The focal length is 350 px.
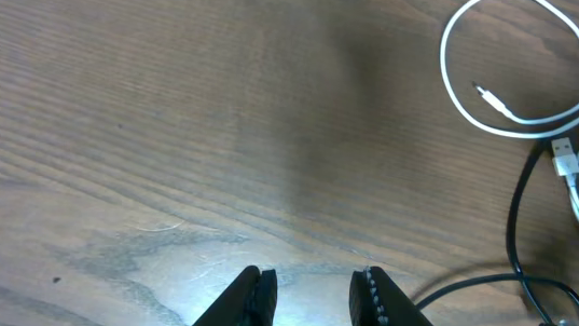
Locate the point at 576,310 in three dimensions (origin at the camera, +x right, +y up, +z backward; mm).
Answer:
(196, -101, -223)

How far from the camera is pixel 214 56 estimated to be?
9.77 inches

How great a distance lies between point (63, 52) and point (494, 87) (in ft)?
0.999

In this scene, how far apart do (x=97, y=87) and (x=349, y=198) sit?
186 millimetres

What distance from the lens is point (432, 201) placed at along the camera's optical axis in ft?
0.768

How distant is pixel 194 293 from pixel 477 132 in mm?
221

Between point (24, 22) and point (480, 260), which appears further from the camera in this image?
point (24, 22)

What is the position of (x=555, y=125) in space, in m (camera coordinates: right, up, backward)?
(0.194, 0.027, -0.240)

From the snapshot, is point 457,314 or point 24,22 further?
point 24,22

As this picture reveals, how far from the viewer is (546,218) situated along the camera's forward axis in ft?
0.759

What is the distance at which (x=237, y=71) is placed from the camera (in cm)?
24.7

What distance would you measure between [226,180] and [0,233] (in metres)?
0.146

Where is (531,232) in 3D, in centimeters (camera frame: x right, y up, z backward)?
(16.8, -4.8, -23.0)

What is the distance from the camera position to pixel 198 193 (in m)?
0.236

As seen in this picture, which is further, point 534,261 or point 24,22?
point 24,22

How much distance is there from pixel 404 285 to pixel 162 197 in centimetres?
17.0

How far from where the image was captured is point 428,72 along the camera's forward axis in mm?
246

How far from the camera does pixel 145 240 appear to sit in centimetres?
23.2

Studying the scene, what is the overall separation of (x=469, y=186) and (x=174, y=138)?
0.673 ft

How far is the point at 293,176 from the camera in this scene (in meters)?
0.237

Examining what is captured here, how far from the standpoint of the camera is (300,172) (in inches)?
9.35
